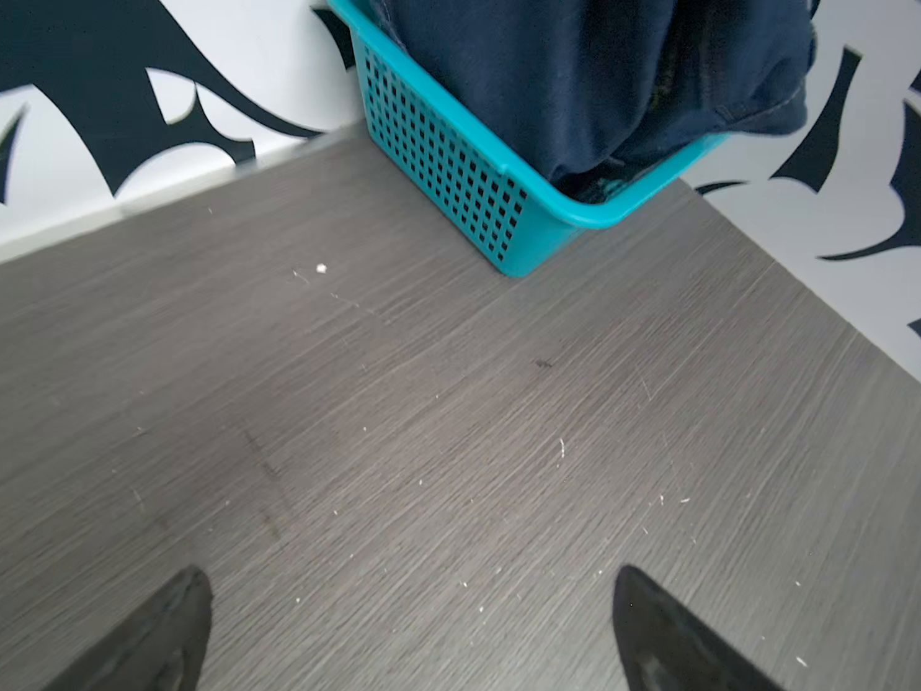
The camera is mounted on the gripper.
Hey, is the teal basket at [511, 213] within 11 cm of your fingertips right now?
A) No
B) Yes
A)
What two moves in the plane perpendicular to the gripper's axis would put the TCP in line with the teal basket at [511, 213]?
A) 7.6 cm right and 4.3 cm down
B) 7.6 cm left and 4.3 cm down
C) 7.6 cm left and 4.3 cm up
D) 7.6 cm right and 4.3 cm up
D)
